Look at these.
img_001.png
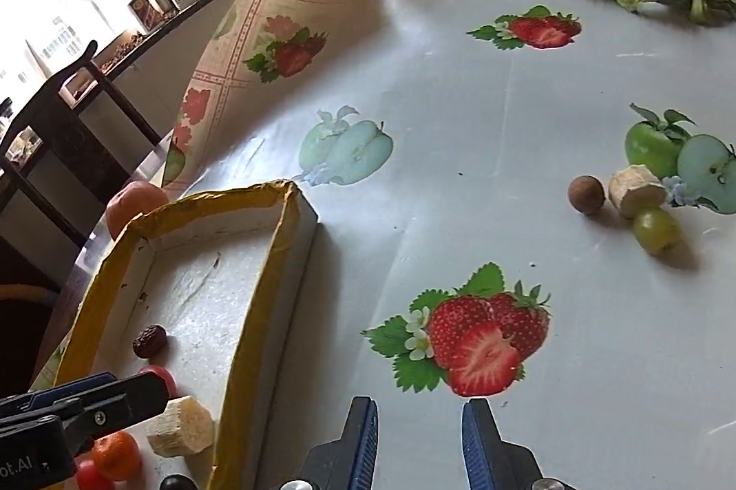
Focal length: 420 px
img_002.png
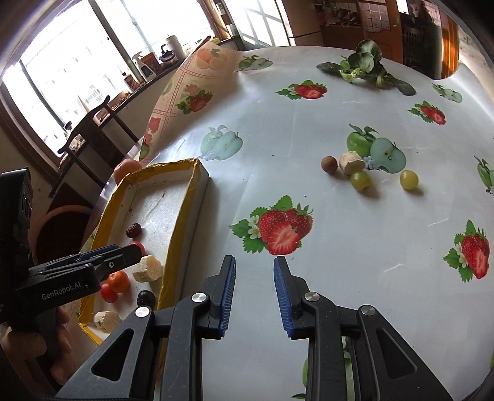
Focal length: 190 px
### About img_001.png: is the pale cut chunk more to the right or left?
left

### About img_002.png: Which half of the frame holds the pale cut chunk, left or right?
left

